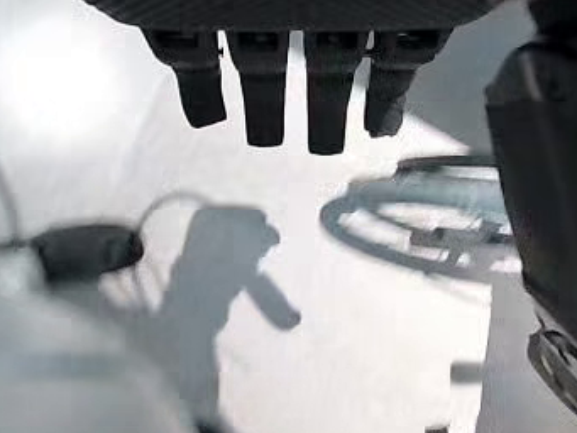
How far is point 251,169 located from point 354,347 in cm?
26.9

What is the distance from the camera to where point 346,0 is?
0.213 feet

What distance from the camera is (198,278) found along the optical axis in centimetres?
61.4

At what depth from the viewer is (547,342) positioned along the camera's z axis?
0.101m

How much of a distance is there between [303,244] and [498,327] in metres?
0.330

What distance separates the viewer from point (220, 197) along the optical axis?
0.618 m

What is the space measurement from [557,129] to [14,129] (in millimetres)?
599

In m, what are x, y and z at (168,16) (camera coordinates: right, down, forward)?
(-0.017, -0.028, 0.072)

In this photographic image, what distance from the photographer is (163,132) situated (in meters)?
0.598

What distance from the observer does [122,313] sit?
59.0cm

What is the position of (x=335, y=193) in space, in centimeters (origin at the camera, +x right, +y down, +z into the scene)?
(6.3, -3.2, 66.0)

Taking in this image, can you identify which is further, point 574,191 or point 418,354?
point 418,354

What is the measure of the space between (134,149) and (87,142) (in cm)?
5.0

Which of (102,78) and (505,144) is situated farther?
(102,78)

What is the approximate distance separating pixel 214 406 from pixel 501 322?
1.401ft

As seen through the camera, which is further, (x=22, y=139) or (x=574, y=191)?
(x=22, y=139)

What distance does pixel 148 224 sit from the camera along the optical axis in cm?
59.5

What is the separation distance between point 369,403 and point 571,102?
0.679 m

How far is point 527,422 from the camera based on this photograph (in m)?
0.764

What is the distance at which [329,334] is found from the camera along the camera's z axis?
26.14 inches

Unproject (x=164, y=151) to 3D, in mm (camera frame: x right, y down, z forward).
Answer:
(-142, -77, 599)
